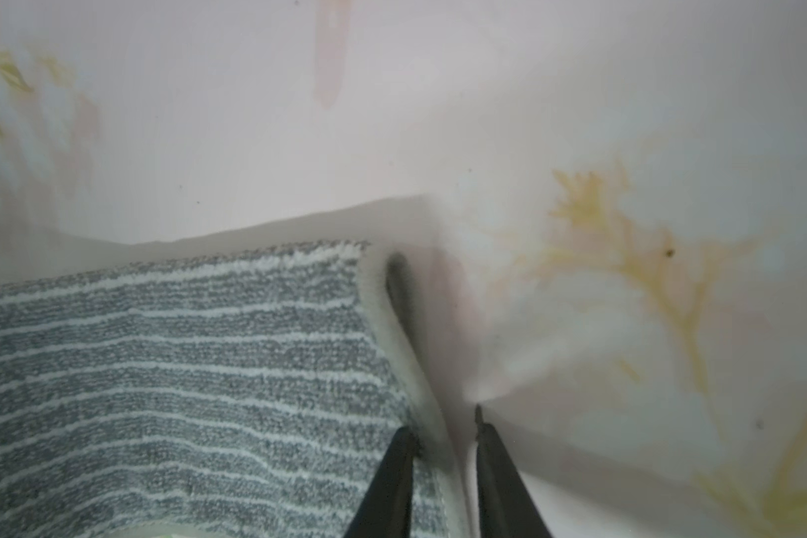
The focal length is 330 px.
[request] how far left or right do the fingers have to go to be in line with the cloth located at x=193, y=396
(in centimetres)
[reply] Should be 10.0 cm left.
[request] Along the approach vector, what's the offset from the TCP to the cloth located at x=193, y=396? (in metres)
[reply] 0.032 m or so.
